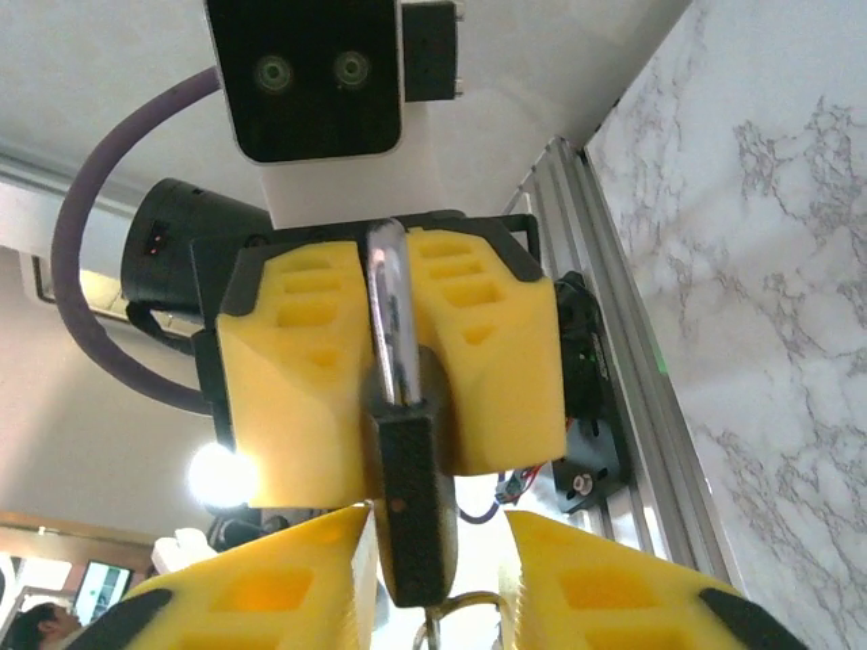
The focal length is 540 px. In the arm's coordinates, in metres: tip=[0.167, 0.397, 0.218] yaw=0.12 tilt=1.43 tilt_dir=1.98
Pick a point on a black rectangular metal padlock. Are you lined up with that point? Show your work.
Black rectangular metal padlock: pixel (413, 494)
Spot straight below the gripper: (436, 535)
Error right in the picture ≈ 0.026 m (as if seen from straight overhead; perspective puts the point's pixel left of the landing spot)
Error up in the picture ≈ -0.009 m (as if seen from straight overhead; perspective puts the point's pixel above the landing spot)
Picture right, in the arm's axes = (cos(yaw), sin(yaw)) = (cos(0.12), sin(0.12)) = (0.993, 0.120)
Picture up, in the arm's axes = (-sin(yaw), cos(yaw)) = (-0.120, 0.993)
Move = error right × picture right + error up × picture up = 0.026 × (0.993, 0.120) + (-0.009) × (-0.120, 0.993) = (0.027, -0.006) m
Target = tip + move = (0.167, 0.397) + (0.027, -0.006) = (0.194, 0.391) m
Length of the move = √(0.027² + (-0.006)²) = 0.028 m
Lined up (within 0.02 m)? 0.028 ≥ 0.02, so no
